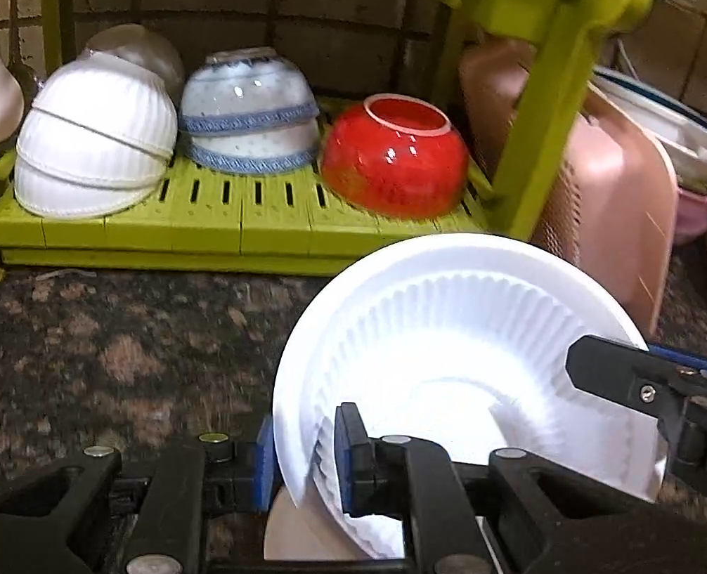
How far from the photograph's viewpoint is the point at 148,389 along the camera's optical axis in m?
0.30

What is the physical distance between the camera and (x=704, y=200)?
0.43 meters

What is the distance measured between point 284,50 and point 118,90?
0.929 feet

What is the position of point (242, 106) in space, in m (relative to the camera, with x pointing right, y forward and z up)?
(-0.085, 0.384, 0.140)

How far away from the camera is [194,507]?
0.239ft

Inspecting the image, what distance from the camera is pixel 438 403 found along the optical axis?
0.20m

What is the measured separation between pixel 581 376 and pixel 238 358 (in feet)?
0.76

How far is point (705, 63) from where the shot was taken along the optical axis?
614mm

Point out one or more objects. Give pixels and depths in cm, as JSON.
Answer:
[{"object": "white fluted bowl", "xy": [453, 353], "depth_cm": 20.0}]

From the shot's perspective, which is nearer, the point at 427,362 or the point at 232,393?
the point at 427,362

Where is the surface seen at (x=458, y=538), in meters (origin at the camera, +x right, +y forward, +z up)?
(0.015, 0.067, -0.035)

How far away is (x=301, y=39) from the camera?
0.54 meters

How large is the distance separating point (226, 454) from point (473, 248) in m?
0.12

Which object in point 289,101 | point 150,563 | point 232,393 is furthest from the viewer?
point 289,101

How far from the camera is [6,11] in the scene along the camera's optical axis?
441 mm

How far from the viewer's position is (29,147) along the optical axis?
11.96 inches

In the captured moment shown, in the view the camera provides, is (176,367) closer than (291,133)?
Yes

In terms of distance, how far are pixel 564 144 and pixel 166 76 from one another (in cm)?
34.8
